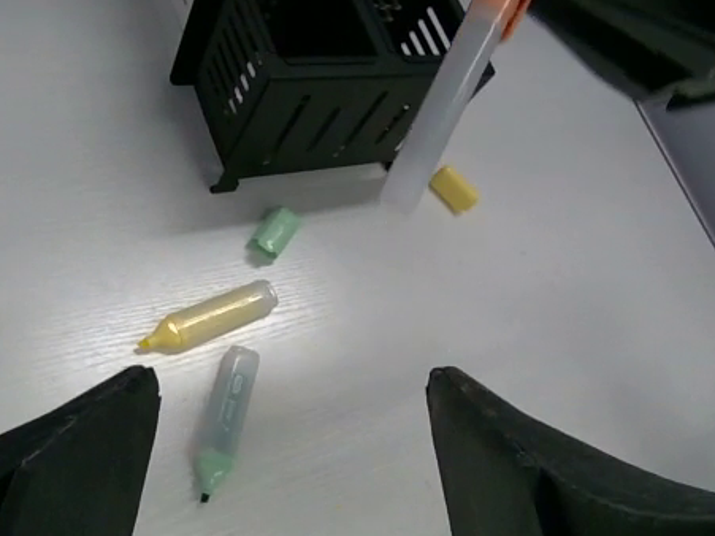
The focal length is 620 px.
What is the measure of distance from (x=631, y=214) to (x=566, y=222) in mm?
108

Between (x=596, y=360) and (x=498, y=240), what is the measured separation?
143 millimetres

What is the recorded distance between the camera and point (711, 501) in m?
0.068

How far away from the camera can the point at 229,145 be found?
0.431 meters

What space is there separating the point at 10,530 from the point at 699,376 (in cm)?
69.5

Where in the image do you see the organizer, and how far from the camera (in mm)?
(311, 119), 419 mm

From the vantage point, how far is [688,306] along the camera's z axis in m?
0.685

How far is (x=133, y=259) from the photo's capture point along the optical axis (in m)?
0.409

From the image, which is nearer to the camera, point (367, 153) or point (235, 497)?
point (235, 497)

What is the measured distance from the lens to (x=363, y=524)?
408 millimetres

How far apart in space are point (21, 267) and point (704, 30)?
36.5 cm

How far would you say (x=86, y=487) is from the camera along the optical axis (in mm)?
102

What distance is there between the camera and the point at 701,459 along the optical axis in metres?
0.594

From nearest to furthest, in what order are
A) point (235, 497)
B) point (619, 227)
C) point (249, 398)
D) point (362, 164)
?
1. point (235, 497)
2. point (249, 398)
3. point (362, 164)
4. point (619, 227)

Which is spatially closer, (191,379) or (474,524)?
(474,524)

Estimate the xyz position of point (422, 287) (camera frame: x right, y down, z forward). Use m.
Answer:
(0.053, 0.017, 0.519)

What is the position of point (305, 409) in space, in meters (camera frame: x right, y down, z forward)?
(-0.036, 0.098, 0.422)

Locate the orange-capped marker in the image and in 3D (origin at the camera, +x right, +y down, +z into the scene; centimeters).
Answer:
(454, 88), at (3.5, -6.6, 23.6)

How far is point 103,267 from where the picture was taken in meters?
0.397
